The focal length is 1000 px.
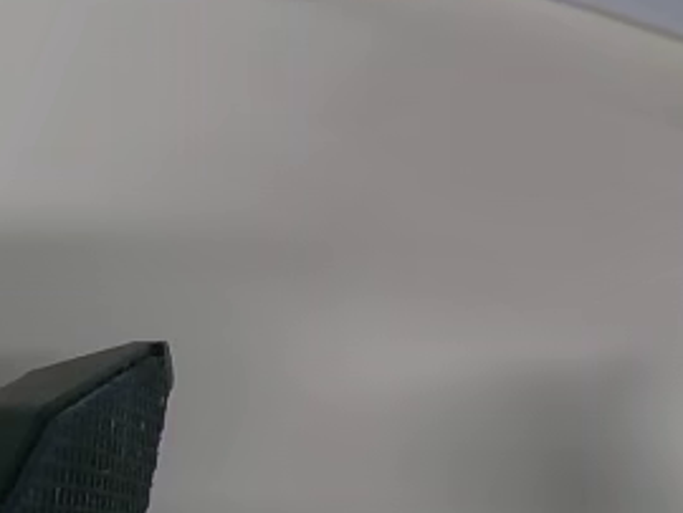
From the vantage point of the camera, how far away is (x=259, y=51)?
6.36 inches

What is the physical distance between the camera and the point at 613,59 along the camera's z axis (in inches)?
6.57

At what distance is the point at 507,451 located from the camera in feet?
0.41

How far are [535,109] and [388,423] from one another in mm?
62

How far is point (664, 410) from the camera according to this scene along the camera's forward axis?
128 millimetres

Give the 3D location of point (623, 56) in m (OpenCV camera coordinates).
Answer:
(0.048, -0.034, 0.167)

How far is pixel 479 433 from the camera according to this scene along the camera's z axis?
0.411 ft

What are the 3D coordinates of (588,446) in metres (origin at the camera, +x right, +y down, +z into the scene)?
(0.032, 0.024, 0.125)

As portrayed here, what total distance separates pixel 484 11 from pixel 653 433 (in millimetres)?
80

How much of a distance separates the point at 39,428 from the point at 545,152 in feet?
0.34

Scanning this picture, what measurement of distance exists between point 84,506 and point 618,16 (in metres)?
0.13

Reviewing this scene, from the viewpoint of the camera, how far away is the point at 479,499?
0.396ft

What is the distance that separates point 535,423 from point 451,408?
0.01 m

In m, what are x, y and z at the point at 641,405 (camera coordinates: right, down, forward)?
(0.040, 0.020, 0.128)

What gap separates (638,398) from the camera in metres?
0.13

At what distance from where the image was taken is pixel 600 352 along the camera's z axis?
0.438 feet

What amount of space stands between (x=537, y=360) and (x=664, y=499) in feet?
0.08

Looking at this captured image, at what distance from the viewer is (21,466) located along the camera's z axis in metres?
0.07
